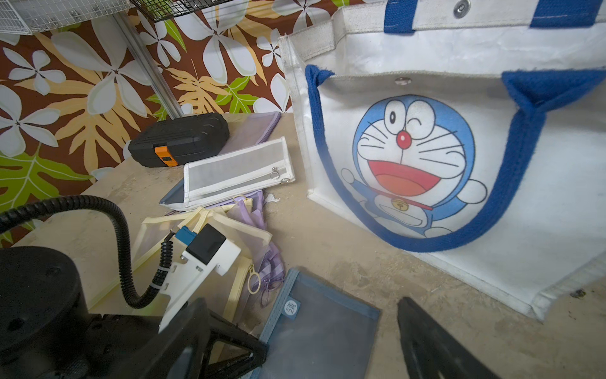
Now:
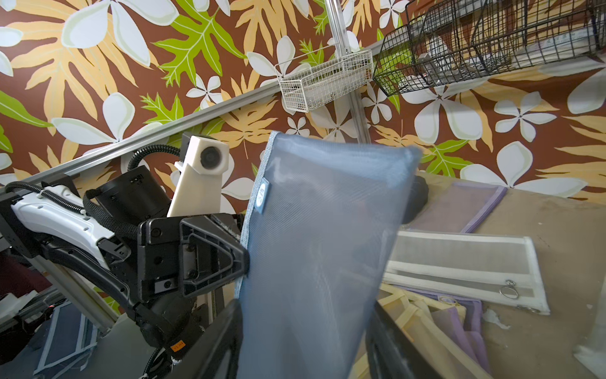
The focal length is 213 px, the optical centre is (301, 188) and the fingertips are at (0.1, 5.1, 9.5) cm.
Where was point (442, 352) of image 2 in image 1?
[232, 231]
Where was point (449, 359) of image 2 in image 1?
[234, 232]
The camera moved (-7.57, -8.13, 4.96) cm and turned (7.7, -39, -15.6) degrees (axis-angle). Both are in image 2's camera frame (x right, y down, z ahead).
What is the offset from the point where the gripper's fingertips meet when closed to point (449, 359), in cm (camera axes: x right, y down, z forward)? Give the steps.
In image 1: (234, 232)
Lens distortion: small, but non-square pixels can throw off triangulation
Estimated depth ≈ 24.2 cm
Right of the camera ≈ 16.9 cm
Down from the camera ≈ 18.1 cm
Offset = (right, down, depth) - fingertips = (16.9, 18.1, 24.2) - (0.1, 5.1, 9.5) = (16.8, 13.0, 14.7) cm
Between the fingers? no
